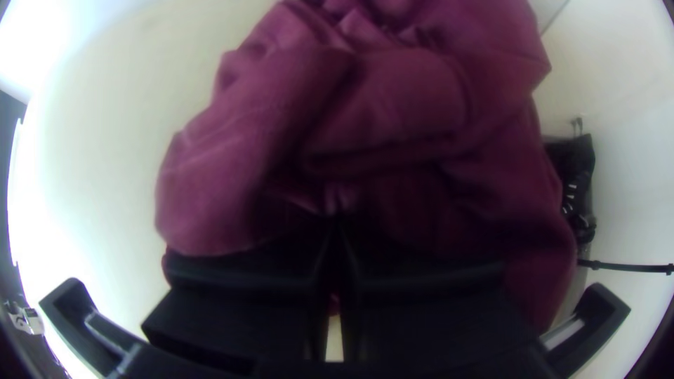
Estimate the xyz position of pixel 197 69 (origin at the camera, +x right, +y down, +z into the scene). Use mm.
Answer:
(-98, -64, 140)

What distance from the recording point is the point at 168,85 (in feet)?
0.46

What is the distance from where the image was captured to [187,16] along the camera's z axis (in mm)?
155

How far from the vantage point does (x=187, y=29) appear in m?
0.15

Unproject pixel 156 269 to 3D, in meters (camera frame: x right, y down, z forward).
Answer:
(-0.121, 0.072, 0.115)

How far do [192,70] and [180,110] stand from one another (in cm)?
3.1

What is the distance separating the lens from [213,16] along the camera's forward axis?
5.95 inches

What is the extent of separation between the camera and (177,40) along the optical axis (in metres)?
0.15

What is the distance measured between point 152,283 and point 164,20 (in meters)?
0.23

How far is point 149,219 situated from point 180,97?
86mm

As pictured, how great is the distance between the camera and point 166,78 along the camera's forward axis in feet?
0.47

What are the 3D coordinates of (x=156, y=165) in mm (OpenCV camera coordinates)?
(-121, 3, 128)

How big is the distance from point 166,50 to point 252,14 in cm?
8.1

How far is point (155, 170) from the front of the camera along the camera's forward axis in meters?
0.13

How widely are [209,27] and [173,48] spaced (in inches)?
1.45

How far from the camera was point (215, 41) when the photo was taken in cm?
14.5

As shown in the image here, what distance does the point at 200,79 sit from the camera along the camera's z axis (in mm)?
138
